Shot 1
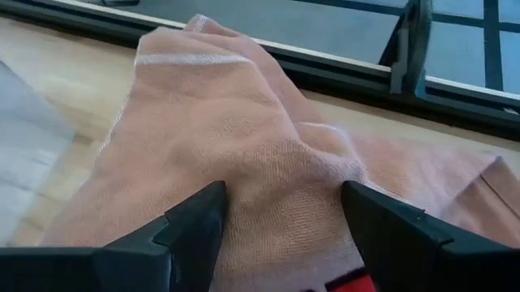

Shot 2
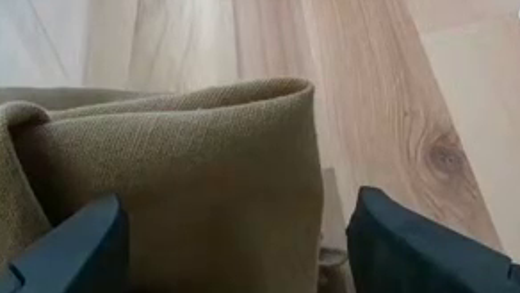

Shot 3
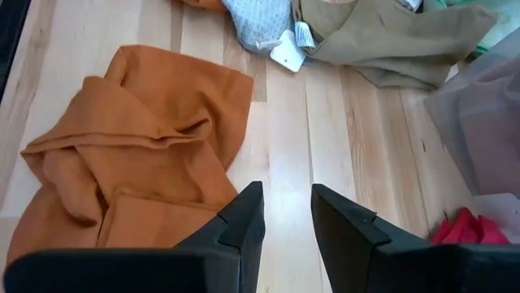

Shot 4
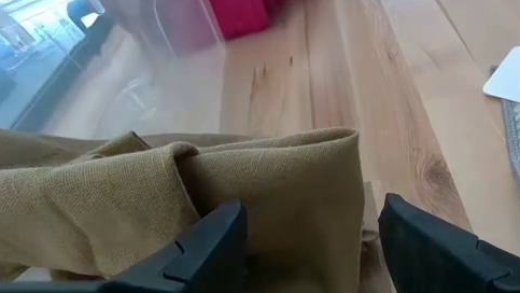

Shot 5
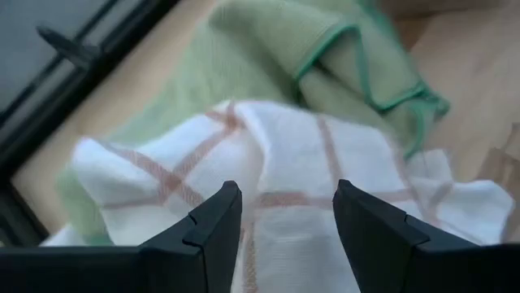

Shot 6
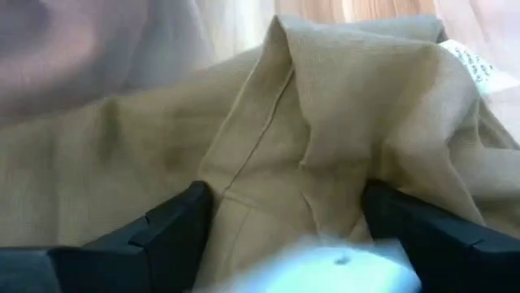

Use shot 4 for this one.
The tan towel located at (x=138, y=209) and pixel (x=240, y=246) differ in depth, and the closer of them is pixel (x=240, y=246).
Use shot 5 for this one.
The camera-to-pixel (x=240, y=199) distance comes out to 9.4 cm.
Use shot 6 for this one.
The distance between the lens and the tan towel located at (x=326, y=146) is 9.4 cm.
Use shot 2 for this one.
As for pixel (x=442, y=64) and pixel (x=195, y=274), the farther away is pixel (x=442, y=64).
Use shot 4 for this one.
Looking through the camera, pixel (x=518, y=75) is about 20.8 cm away.
